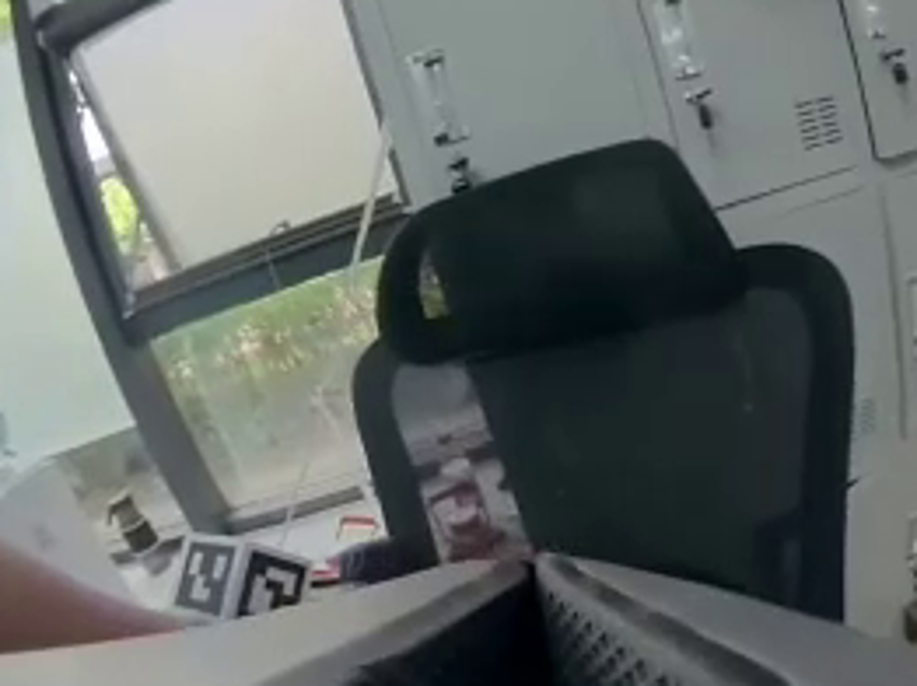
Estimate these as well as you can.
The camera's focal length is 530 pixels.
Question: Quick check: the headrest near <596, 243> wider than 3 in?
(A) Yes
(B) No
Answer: A

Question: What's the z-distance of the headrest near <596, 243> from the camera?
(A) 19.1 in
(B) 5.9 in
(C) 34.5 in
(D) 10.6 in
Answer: A

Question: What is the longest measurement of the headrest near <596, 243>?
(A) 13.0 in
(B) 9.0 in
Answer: A

